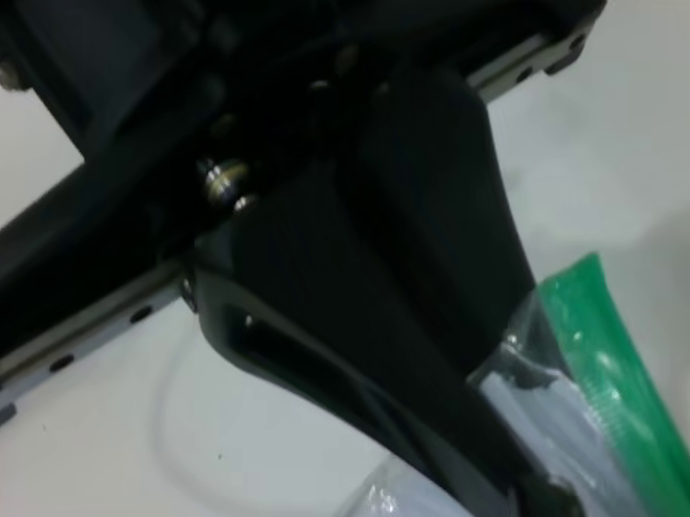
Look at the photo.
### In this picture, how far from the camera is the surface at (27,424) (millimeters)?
343

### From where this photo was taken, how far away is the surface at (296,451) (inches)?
10.9

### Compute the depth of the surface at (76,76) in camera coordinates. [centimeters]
15.6

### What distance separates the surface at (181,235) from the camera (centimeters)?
15.8

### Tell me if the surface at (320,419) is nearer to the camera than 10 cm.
No

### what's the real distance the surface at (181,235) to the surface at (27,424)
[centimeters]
21.6

